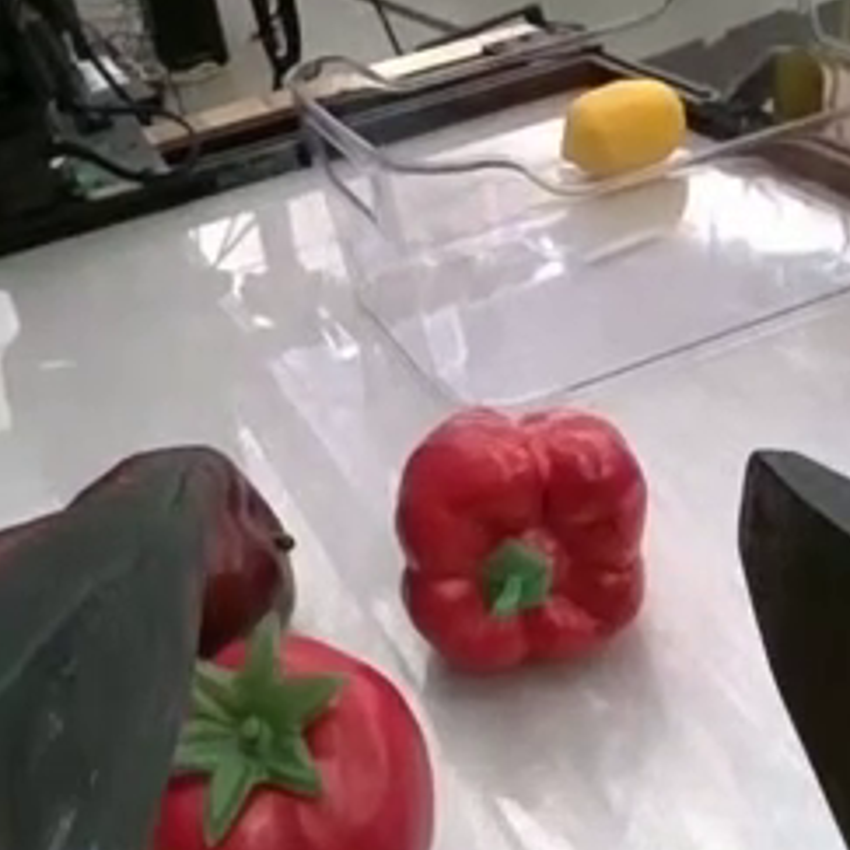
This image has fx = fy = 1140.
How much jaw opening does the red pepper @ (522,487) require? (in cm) 6.4
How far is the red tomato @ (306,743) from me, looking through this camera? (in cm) 23.5
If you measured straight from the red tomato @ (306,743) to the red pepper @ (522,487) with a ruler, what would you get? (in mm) 95
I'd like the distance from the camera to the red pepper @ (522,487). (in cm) 30.0
